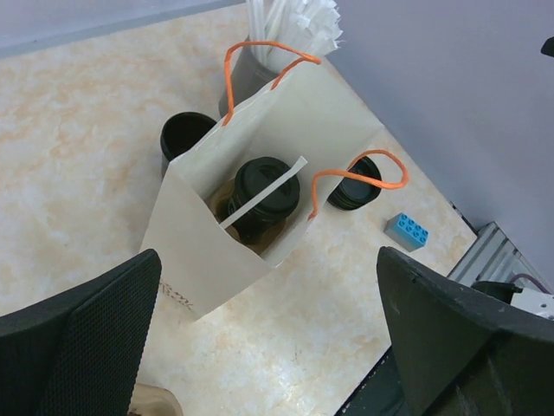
Query: Please say if the bag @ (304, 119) is on the left or right of the tool.
Result: right
Query: Compute the distance along the gripper's forward axis from the finger tips to the black lid @ (263, 169).
Result: 277 millimeters
Query: distance left right from fingers to the black lid @ (263, 169)?
Result: 7 millimeters left
Query: Is the bag still farther away than 700 millimeters along the line the tool tip is pointing?
Result: no
